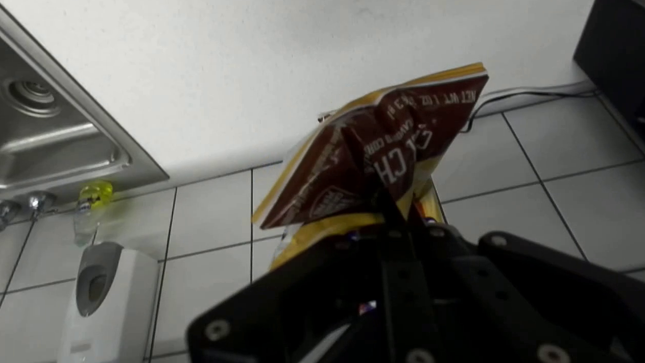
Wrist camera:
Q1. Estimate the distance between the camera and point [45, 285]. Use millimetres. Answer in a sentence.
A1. That's 857 mm.

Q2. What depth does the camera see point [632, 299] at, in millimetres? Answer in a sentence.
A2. It's roughly 90 mm from the lens.

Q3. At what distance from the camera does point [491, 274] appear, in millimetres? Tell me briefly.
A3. About 96 mm from the camera.

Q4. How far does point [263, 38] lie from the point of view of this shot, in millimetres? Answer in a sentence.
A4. It's about 641 mm away.

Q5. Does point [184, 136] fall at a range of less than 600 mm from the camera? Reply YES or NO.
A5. NO

